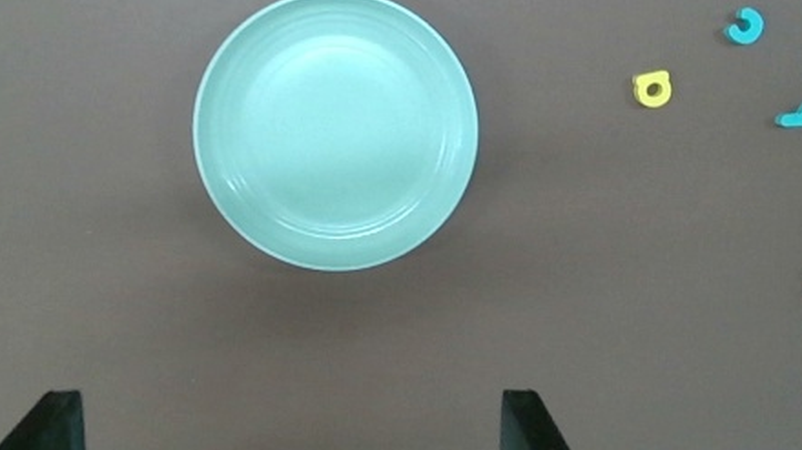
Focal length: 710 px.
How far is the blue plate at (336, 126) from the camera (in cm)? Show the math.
True span ~ 19.6 cm
Opposite edges: (194, 131), (476, 131)
Apparent span = 476 - 194 = 282 px
Distance = focal length * true span / apparent span = 710 * 19.6 / 282 = 49.3 cm
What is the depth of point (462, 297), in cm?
53.7
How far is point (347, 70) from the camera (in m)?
0.50
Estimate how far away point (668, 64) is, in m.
0.51
